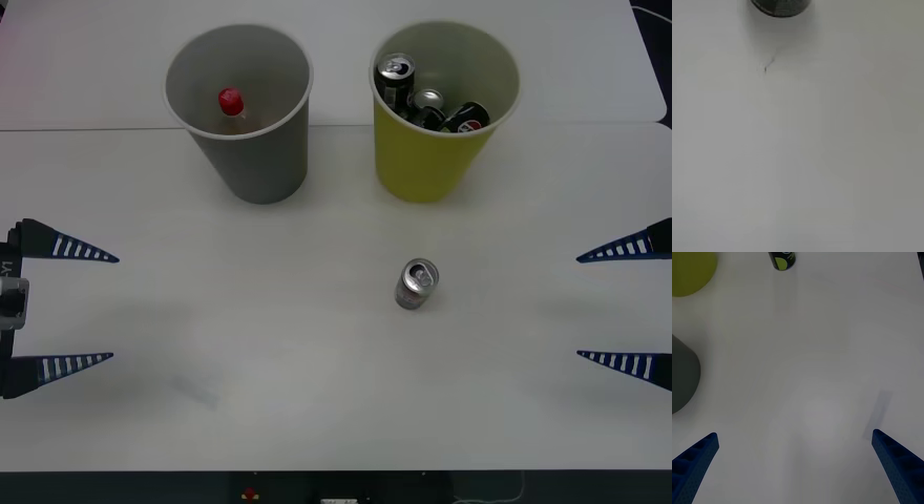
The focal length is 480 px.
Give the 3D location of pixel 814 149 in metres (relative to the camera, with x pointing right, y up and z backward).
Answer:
(0.011, -0.016, -0.342)

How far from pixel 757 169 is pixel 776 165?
0.045 feet

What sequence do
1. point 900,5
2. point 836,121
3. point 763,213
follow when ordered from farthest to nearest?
point 900,5 → point 836,121 → point 763,213

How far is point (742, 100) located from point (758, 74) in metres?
0.023

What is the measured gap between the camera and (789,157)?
337 millimetres

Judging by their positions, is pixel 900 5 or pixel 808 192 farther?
pixel 900 5

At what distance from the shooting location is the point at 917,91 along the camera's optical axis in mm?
369

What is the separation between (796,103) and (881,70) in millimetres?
72

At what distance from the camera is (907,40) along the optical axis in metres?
0.377

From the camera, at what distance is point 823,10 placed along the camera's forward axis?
0.368m

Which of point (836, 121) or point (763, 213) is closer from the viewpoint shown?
point (763, 213)

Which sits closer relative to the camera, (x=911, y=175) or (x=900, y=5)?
(x=911, y=175)

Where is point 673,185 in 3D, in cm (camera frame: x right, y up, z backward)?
(-8.1, -3.8, -31.5)

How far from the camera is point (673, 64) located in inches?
13.07

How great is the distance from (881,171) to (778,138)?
75mm

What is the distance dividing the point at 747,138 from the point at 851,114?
0.255 ft

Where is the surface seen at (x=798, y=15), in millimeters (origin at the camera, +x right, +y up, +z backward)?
(1, 85, -362)

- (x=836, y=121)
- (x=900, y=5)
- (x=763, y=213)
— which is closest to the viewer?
(x=763, y=213)

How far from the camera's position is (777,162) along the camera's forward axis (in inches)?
13.15

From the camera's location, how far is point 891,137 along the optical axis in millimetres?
357

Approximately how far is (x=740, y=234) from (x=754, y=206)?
0.020 m

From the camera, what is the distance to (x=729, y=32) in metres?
0.346

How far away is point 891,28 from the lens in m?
0.377
